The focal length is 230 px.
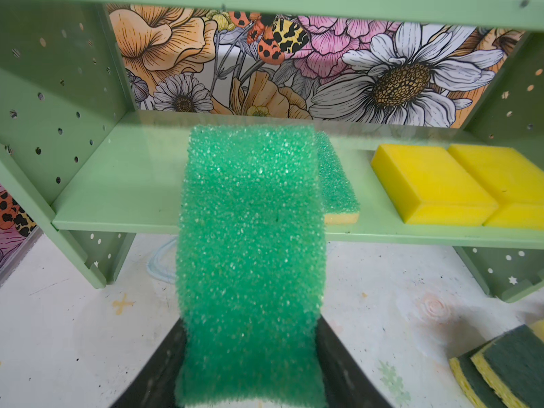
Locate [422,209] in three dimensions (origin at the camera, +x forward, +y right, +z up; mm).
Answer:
(208, 127, -4)

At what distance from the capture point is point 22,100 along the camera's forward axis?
156 millimetres

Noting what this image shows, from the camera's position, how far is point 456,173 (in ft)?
0.767

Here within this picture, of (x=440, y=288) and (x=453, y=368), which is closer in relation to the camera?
(x=453, y=368)

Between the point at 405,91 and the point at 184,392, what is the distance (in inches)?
22.81

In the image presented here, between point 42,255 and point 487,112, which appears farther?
point 487,112

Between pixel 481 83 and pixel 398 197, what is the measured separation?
447 millimetres

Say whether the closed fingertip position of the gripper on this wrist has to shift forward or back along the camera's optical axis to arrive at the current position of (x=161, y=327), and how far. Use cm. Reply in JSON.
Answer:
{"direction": "forward", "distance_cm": 15.4}

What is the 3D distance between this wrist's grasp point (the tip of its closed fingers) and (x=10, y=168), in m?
0.189

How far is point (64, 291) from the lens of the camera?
0.257 m

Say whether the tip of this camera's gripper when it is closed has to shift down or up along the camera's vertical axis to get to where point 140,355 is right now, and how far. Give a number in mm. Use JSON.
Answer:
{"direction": "down", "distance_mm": 99}

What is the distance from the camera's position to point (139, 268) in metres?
0.289

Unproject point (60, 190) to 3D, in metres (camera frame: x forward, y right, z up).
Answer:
(0.195, -0.197, 0.012)

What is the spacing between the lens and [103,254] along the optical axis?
0.823 ft

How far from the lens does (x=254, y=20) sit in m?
0.391

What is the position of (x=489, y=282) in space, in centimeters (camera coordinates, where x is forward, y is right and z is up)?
(33.7, 28.7, -9.7)

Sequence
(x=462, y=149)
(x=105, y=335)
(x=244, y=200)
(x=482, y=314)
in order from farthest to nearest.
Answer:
(x=482, y=314), (x=462, y=149), (x=105, y=335), (x=244, y=200)

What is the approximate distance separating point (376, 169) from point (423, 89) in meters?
0.344

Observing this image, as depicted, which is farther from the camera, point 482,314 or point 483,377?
point 482,314

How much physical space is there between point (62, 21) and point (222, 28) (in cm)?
26.8

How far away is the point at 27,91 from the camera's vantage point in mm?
159

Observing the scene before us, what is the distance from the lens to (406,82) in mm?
477

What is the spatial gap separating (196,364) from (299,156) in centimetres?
7.9

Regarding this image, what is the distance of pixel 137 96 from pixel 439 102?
0.644 meters

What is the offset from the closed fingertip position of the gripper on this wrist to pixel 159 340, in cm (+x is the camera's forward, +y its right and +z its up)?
(14.6, -11.3, -9.0)

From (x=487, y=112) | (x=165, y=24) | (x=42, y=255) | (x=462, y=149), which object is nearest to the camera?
(x=462, y=149)

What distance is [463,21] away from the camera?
0.108m
